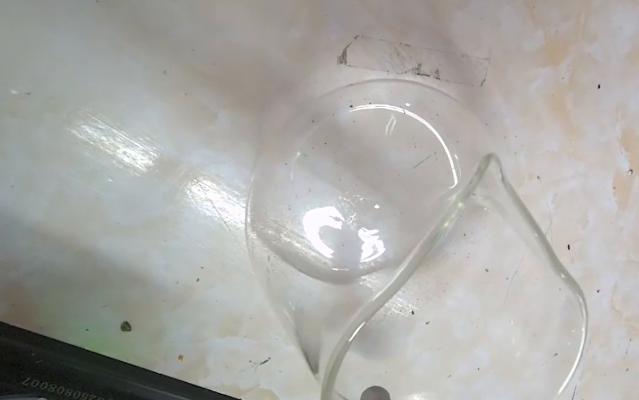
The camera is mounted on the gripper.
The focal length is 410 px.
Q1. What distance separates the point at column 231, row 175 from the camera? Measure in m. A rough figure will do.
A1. 0.19 m.

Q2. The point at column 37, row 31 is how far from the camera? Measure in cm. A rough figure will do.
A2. 17 cm.

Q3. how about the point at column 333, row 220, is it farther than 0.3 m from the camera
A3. No.

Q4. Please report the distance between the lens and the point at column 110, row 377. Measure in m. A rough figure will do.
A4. 0.21 m.

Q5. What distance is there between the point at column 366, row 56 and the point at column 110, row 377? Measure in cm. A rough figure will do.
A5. 17 cm.

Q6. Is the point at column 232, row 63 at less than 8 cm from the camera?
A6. No.

